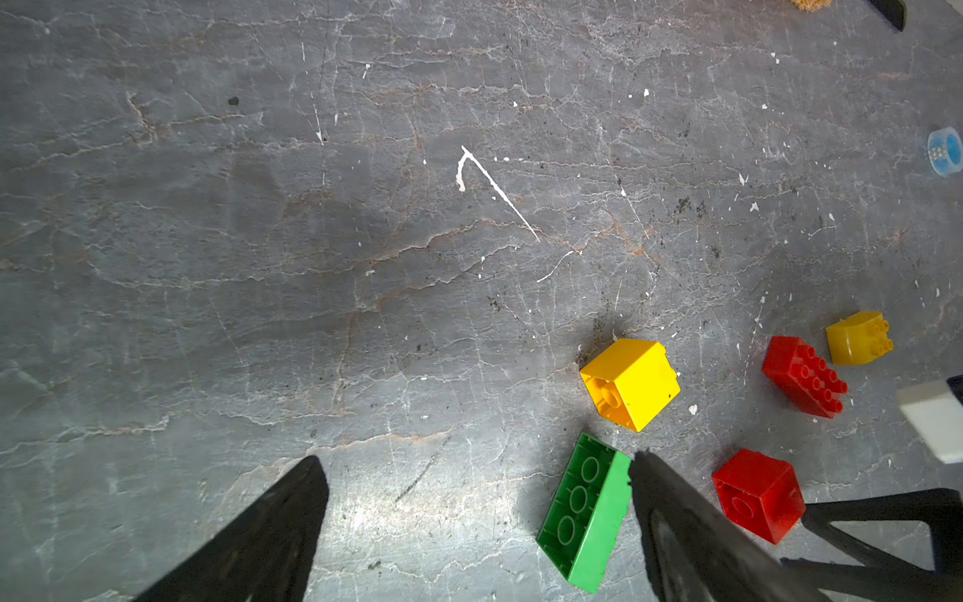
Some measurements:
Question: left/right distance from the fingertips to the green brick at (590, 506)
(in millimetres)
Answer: 58 right

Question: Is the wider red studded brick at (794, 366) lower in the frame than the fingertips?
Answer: no

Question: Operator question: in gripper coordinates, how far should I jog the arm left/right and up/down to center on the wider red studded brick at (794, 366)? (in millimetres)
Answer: 237 right; 76 down

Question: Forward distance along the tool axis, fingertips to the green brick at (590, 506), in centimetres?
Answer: 4.8

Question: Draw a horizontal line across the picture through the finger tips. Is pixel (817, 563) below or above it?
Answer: below

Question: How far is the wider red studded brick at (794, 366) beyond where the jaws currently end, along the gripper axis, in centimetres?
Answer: 13.8

